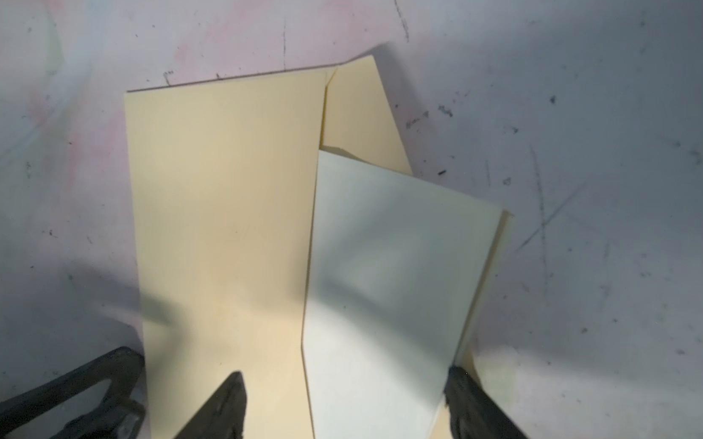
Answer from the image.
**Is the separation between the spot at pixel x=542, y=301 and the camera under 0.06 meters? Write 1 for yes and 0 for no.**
0

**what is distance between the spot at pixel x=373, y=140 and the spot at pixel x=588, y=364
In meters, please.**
0.110

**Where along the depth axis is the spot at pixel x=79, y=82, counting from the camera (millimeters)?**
146

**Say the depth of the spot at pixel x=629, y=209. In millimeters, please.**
100

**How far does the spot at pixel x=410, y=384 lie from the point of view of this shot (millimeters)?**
114

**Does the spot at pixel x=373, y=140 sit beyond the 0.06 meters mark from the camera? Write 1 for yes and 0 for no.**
1

